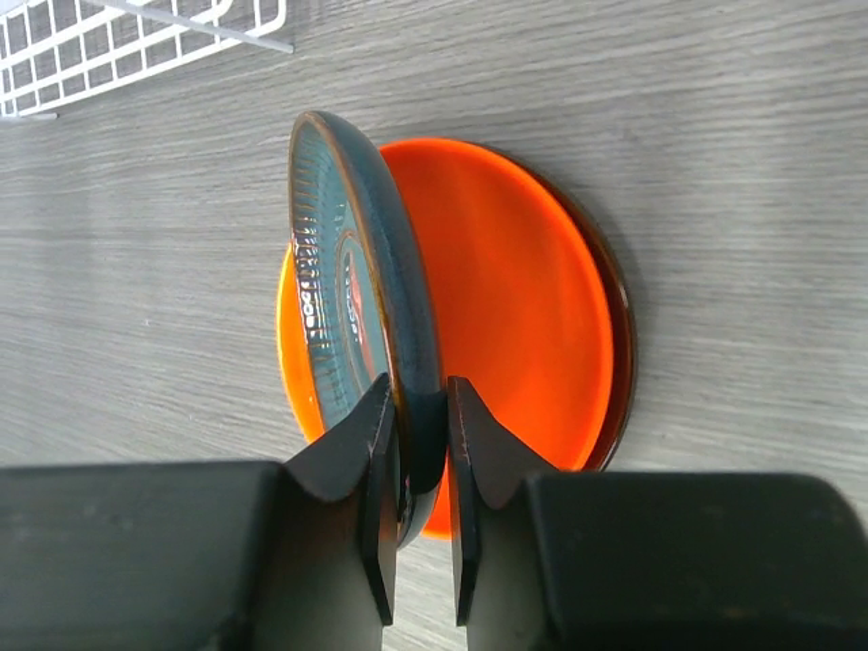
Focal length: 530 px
my fingertips and the orange plate at column 513, row 278, less than 4 inches apart? yes
